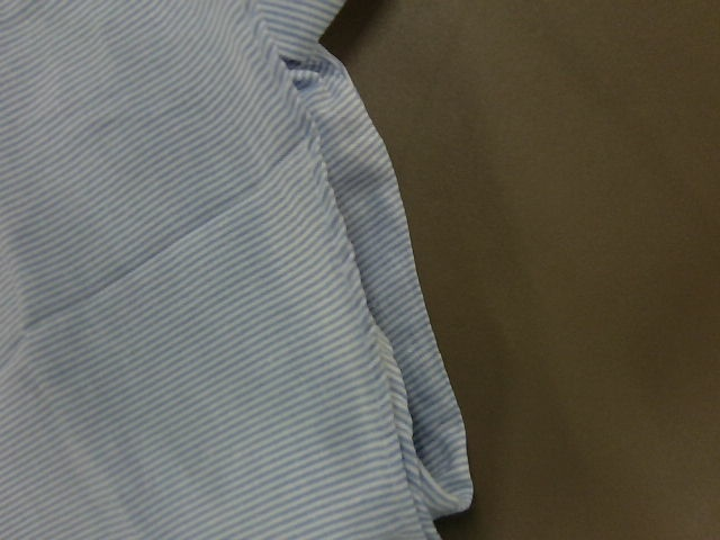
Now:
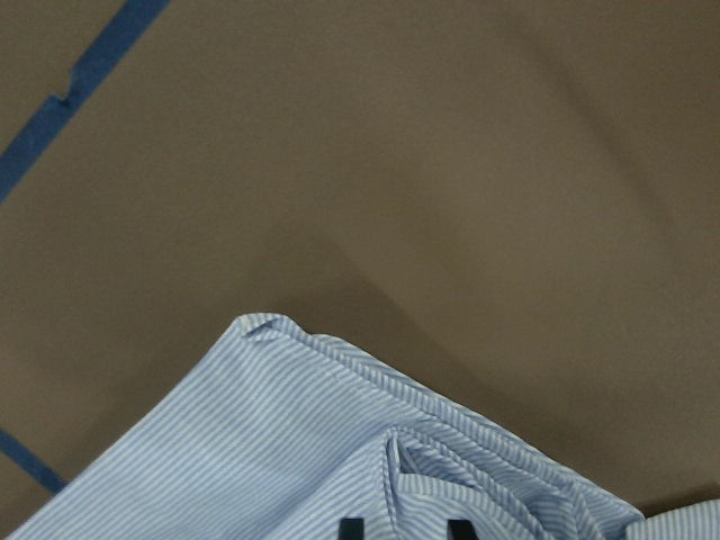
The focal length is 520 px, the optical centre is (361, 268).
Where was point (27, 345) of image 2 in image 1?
out of view
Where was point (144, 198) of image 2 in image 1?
out of view
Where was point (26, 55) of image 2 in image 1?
out of view
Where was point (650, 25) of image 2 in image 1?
out of view
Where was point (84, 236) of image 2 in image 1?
out of view
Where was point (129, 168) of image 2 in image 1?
out of view
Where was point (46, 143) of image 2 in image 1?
out of view
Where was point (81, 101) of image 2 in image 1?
out of view
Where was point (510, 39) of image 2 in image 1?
out of view
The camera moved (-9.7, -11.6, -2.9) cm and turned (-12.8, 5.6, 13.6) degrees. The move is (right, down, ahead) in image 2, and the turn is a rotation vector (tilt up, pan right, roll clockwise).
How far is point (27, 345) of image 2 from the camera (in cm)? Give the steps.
Same point in image 1: out of view, so can't triangulate
Estimated depth ≈ 19.8 cm
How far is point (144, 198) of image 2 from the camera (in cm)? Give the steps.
Same point in image 1: out of view, so can't triangulate
Estimated depth ≈ 17.8 cm
